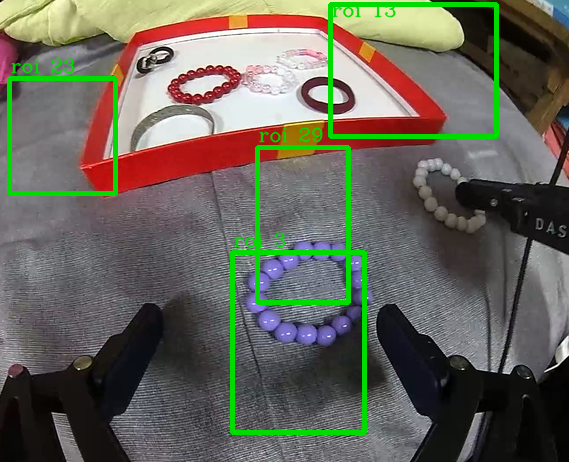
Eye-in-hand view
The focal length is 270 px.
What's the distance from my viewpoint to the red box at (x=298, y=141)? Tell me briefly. 15.8 cm from the camera.
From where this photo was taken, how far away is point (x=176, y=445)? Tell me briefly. Around 8.4 cm.
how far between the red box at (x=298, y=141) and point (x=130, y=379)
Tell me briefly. ~15.0 cm
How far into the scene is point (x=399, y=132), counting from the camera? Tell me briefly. Depth: 17.4 cm.
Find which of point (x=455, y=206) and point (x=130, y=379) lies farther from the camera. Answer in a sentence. Point (x=455, y=206) is the farther one.
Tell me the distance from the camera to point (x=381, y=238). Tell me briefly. Roughly 14.5 cm.
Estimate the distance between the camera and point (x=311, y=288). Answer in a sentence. That's 12.7 cm.
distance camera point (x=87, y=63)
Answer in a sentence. That's 27.3 cm.
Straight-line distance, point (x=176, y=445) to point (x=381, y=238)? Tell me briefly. Estimated: 14.9 cm.
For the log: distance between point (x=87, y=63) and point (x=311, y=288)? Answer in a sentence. The distance is about 45.6 cm.
